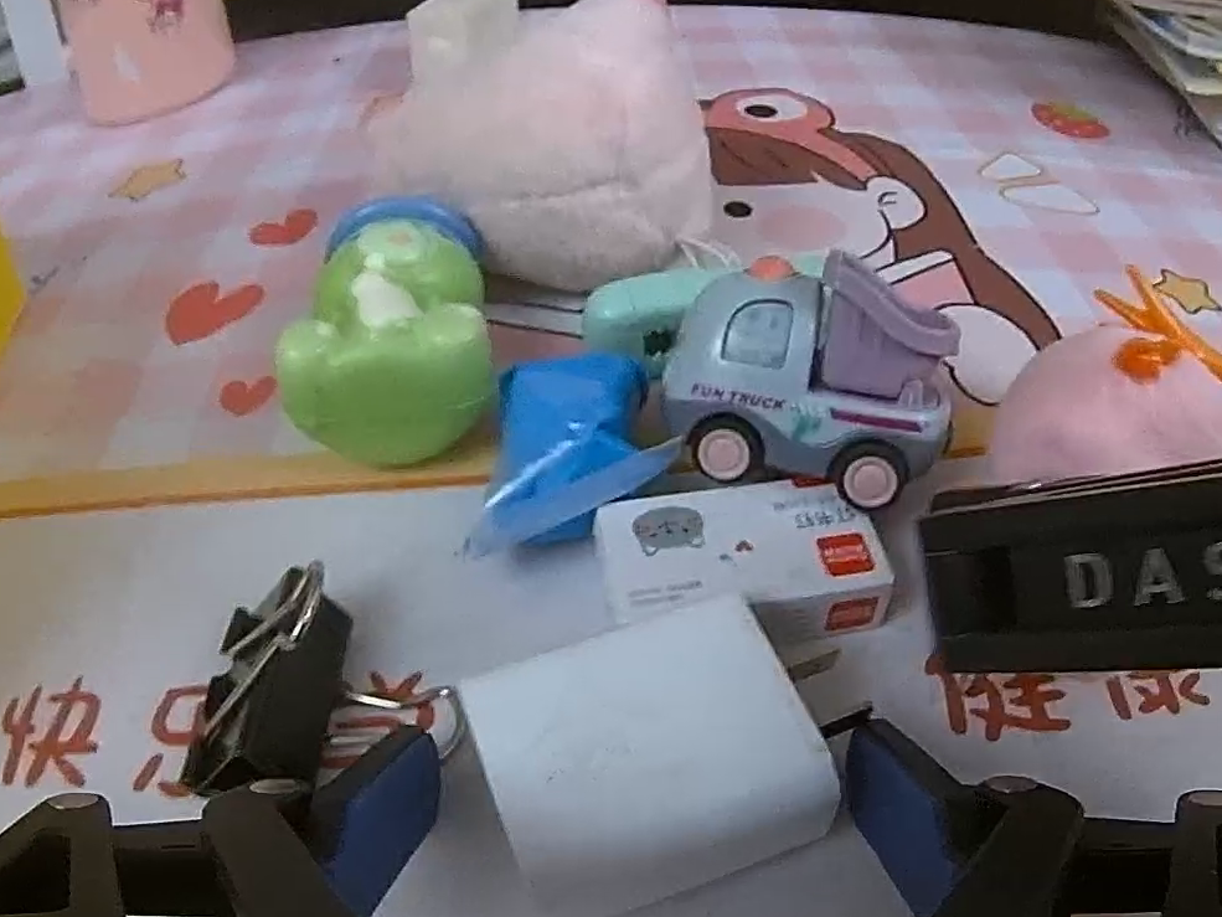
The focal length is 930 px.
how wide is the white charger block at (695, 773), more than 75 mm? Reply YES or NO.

NO

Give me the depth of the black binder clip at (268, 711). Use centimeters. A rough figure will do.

15 cm

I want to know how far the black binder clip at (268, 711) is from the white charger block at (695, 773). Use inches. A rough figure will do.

3 in

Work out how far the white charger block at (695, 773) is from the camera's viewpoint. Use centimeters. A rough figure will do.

13 cm

